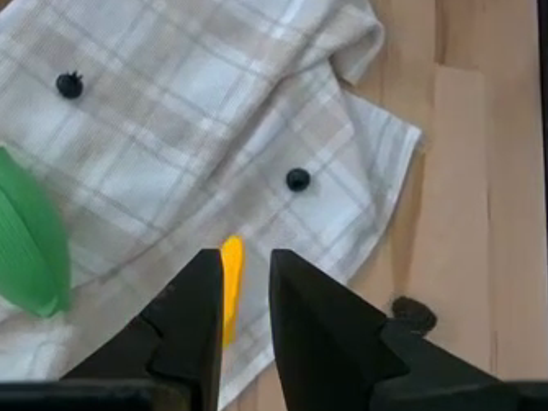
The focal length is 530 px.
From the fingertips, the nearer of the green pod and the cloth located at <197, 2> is the green pod.
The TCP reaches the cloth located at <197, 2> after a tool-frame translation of 0.017 m to the left, 0.049 m up and 0.260 m forward.
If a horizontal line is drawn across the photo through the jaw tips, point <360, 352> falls below it.
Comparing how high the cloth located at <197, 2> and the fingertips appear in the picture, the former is higher.
